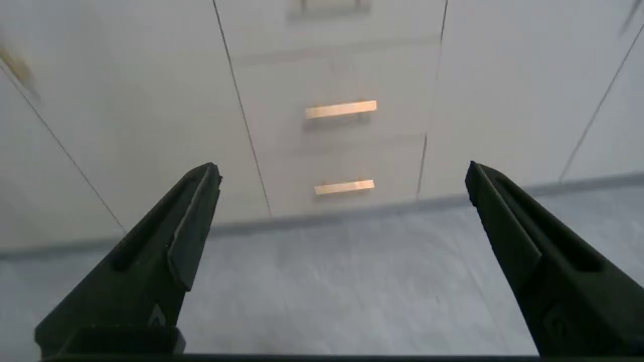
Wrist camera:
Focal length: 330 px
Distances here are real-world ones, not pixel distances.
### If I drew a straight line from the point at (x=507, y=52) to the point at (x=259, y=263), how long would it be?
The distance is about 767 millimeters.

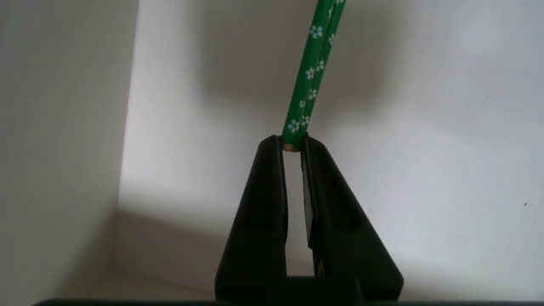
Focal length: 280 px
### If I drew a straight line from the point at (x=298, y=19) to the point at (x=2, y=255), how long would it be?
The distance is about 177 millimeters.

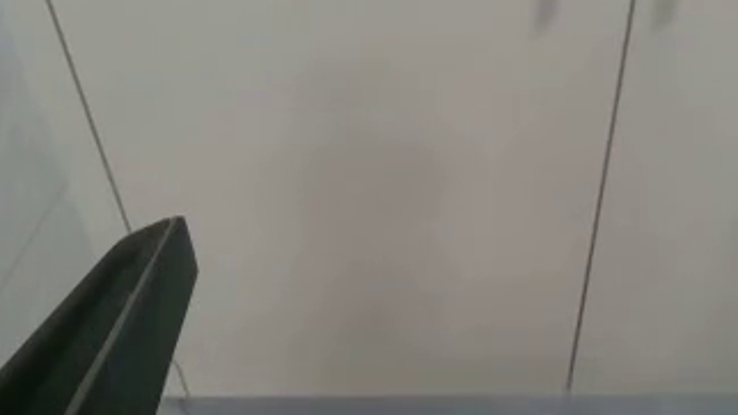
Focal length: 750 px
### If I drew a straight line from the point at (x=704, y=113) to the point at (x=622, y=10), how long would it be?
The distance is about 110 millimeters.

